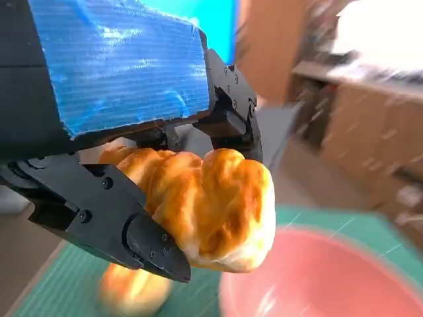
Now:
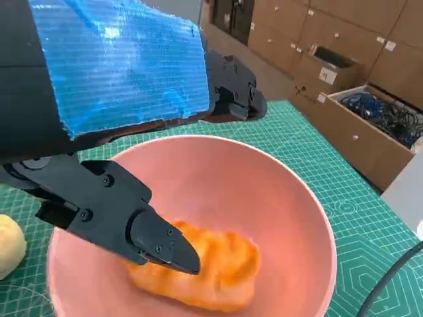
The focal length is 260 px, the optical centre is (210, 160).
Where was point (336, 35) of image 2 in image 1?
[415, 160]
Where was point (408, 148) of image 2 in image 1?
out of view
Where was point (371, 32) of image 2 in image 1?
out of view
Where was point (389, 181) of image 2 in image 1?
out of view
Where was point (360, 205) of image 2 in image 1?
out of view
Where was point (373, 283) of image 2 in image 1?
out of view
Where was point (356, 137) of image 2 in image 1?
out of view
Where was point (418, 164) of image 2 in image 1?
out of view
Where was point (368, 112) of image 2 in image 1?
out of view
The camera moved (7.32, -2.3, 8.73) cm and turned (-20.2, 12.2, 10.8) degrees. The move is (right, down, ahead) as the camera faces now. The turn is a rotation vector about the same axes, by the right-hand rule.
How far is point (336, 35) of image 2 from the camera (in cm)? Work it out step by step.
Same point in image 1: (415, 160)
Lens distortion: small
Corrected for the turn = (415, 160) rotated by (20.2, -12.2, -10.8) degrees = (338, 38)
Shift in y = 38 − 35 = 3 px, too small to triangulate
Depth by eye ≈ 174.6 cm
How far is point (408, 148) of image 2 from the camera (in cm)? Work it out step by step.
Same point in image 1: out of view, so can't triangulate
Depth by eye ≈ 121.5 cm
